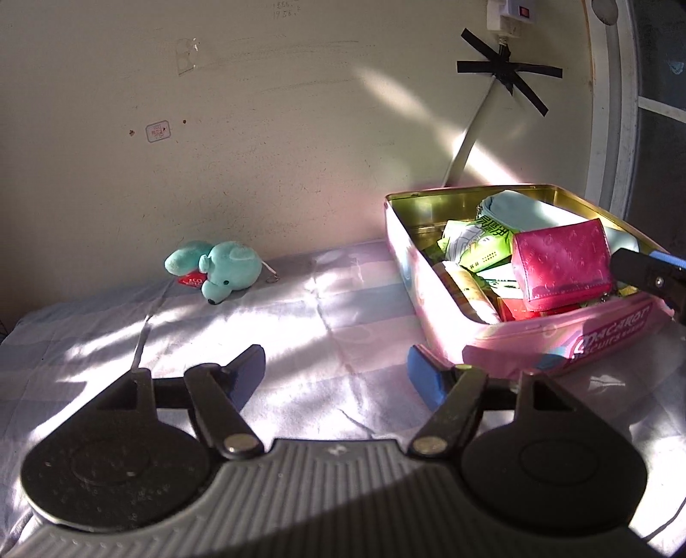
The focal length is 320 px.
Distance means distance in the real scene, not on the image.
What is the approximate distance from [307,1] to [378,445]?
44.2 cm

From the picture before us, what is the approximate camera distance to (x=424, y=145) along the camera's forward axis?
16.38 inches

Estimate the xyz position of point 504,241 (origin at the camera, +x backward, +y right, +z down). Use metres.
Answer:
(-0.297, 0.176, -0.037)

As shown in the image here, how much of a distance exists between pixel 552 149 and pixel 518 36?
22.1 centimetres

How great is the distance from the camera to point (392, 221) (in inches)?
14.74

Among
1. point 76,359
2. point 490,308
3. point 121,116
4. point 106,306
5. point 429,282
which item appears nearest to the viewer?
point 490,308

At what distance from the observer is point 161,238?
414mm

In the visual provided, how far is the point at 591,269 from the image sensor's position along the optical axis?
8.49 inches

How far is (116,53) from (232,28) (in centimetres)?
16.2

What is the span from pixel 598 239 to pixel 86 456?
13.74 inches

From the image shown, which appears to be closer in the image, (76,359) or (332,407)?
(332,407)

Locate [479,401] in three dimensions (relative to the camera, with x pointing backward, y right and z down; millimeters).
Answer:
(-81, 42, 36)

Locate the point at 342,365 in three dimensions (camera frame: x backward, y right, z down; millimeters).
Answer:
(-263, 7, 75)

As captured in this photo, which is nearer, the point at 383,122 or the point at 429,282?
the point at 429,282

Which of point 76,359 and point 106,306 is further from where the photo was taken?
point 106,306

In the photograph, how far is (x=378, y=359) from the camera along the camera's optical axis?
0.864 ft

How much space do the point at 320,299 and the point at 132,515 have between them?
0.32m

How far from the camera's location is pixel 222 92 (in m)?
0.33

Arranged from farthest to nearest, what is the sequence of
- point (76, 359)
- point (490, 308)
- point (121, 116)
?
point (121, 116) → point (76, 359) → point (490, 308)

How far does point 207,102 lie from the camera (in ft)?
1.10

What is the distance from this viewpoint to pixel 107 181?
353 millimetres

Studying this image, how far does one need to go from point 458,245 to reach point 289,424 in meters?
0.25

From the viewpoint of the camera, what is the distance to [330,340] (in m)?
0.29
